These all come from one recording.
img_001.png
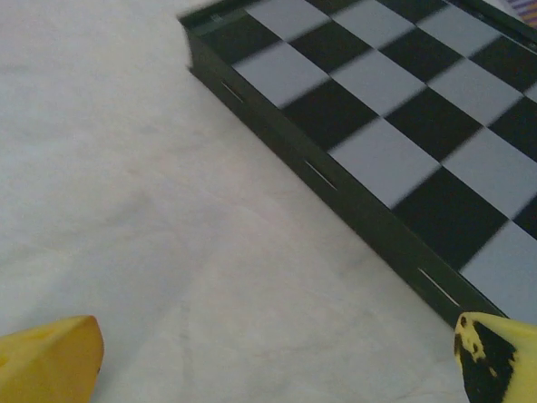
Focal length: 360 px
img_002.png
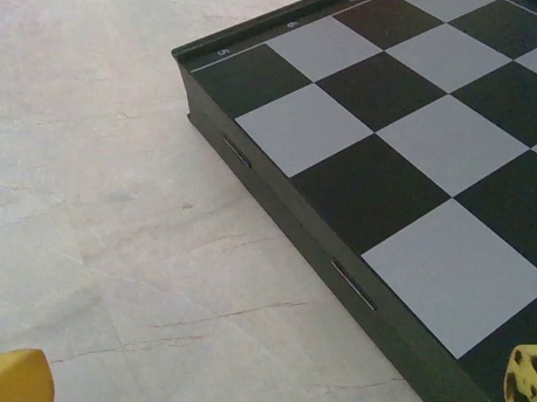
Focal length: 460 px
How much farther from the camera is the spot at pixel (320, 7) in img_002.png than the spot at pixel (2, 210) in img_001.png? 37 millimetres
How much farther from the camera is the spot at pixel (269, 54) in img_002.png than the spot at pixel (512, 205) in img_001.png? 51 millimetres
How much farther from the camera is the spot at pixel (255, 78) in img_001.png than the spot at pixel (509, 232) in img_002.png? 58 millimetres
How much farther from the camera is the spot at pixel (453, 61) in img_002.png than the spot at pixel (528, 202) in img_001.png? 37 millimetres
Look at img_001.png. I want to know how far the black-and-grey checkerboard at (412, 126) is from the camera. 189 millimetres
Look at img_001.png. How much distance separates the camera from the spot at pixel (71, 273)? 186 millimetres
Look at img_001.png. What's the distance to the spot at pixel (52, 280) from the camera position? 184 millimetres
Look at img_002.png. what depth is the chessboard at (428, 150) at 170 millimetres
